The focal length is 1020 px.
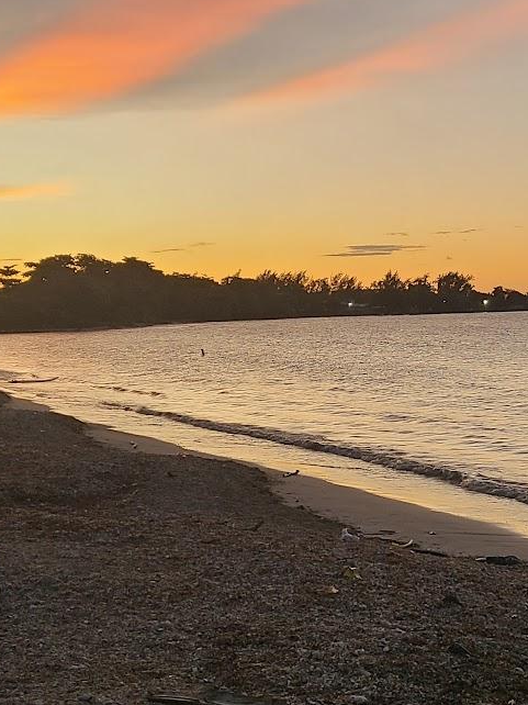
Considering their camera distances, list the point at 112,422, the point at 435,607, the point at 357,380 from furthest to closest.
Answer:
the point at 357,380 > the point at 112,422 > the point at 435,607

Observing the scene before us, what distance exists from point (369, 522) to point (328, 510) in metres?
1.61

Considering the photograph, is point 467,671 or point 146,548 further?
point 146,548

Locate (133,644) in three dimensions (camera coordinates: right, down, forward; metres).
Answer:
(-1.39, 3.14, 11.21)

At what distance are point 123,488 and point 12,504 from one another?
12.2 feet

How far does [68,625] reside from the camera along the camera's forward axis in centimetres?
1180

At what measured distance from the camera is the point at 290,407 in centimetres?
5294

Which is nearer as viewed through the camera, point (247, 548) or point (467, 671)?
point (467, 671)

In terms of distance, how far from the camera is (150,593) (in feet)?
44.4

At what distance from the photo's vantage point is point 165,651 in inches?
431

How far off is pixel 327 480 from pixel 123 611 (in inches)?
636

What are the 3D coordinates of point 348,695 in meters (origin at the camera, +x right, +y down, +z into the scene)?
(0.80, 3.22, 9.69)

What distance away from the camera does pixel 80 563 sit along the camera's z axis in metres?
15.1

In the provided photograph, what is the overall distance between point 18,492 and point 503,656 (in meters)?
13.1

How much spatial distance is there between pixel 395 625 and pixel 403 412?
38.1m

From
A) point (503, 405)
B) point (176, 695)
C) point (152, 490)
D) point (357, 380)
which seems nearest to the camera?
point (176, 695)

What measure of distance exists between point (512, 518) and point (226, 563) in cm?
976

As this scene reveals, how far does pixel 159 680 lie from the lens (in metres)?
9.99

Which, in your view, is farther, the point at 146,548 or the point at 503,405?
the point at 503,405

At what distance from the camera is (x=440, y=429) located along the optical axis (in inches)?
1658

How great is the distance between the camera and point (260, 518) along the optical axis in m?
20.7

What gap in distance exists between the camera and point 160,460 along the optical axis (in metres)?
29.0

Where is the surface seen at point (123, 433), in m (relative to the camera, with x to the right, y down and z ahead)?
(-5.19, 3.02, 38.43)
